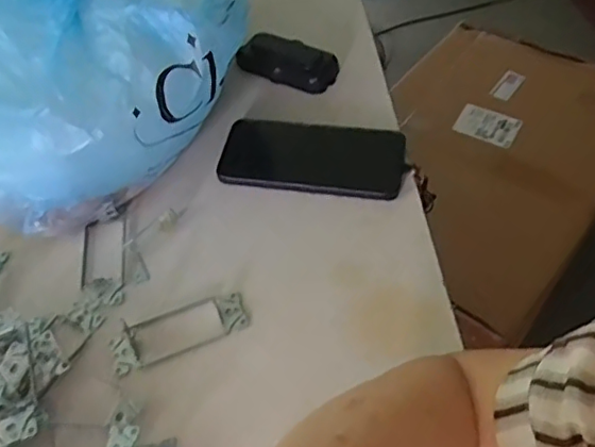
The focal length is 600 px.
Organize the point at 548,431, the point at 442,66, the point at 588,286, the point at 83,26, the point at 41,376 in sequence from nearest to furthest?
1. the point at 548,431
2. the point at 41,376
3. the point at 83,26
4. the point at 442,66
5. the point at 588,286

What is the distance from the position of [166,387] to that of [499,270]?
28.48 inches

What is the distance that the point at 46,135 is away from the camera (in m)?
0.437

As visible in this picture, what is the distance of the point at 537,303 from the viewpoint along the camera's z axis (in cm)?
100.8

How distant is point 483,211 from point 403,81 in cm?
35.8

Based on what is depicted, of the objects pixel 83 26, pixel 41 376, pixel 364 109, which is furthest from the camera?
pixel 364 109

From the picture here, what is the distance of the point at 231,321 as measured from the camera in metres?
0.463

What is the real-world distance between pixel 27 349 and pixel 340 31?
453 mm

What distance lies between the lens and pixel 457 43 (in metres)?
1.199

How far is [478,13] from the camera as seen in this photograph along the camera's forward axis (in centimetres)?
197.4

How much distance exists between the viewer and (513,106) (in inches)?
44.75

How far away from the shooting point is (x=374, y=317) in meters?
0.458

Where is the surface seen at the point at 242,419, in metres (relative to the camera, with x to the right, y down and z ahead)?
(-0.038, 0.138, 0.421)

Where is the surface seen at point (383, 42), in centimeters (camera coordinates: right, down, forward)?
(25.0, -52.9, 175.4)

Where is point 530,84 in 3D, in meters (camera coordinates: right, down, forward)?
(0.433, -0.258, 1.116)

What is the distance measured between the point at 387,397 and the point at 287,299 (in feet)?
0.654

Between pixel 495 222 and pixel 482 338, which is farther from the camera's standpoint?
pixel 495 222

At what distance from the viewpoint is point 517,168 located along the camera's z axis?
100.7 centimetres

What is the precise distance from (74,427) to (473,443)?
27.2 centimetres

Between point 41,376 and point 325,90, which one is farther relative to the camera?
point 325,90

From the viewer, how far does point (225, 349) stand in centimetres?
45.3

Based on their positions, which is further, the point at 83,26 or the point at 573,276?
the point at 573,276

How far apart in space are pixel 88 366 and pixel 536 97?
0.951 metres
